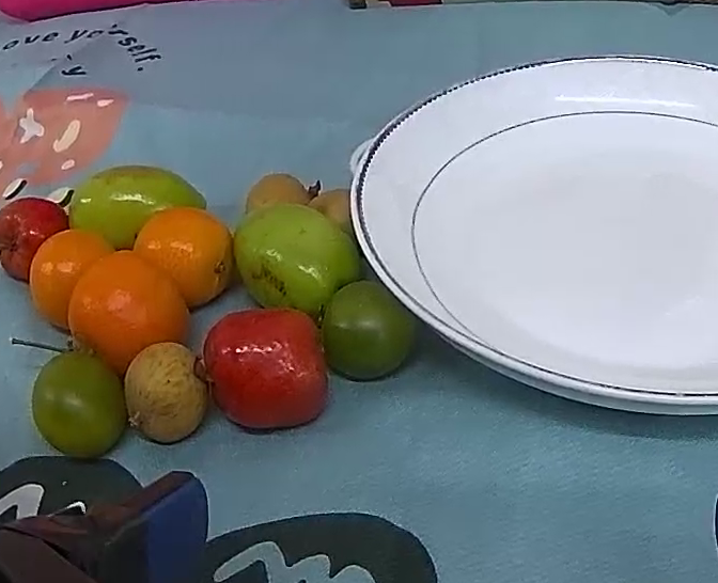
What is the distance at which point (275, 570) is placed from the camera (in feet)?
0.598

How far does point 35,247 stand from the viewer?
280 mm

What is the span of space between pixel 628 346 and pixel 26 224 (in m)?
0.216

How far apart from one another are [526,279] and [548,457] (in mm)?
75

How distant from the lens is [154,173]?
11.51 inches

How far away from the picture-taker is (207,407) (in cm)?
23.0

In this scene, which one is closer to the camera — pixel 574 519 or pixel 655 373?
pixel 574 519

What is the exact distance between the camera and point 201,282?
10.32 inches

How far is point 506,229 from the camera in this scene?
27.7cm

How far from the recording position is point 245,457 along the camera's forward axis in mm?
214

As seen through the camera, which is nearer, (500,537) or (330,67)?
(500,537)

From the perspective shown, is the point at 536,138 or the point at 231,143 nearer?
the point at 536,138

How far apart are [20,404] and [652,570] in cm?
19.2

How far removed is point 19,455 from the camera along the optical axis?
0.731 ft

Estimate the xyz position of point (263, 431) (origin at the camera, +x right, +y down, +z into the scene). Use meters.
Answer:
(-0.027, 0.039, 0.221)

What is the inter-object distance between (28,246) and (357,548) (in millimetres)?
174

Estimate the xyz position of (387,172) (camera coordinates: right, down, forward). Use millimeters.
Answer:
(10, -42, 279)

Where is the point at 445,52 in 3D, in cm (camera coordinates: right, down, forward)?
(4.2, -12.2, 39.5)

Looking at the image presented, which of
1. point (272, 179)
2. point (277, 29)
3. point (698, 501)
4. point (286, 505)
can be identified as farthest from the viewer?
point (277, 29)

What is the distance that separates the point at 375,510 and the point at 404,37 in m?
0.294

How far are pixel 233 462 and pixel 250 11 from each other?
340 millimetres

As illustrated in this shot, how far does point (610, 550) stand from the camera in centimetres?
17.2

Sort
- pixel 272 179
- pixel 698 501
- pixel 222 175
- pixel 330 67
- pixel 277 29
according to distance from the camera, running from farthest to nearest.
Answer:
1. pixel 277 29
2. pixel 330 67
3. pixel 222 175
4. pixel 272 179
5. pixel 698 501
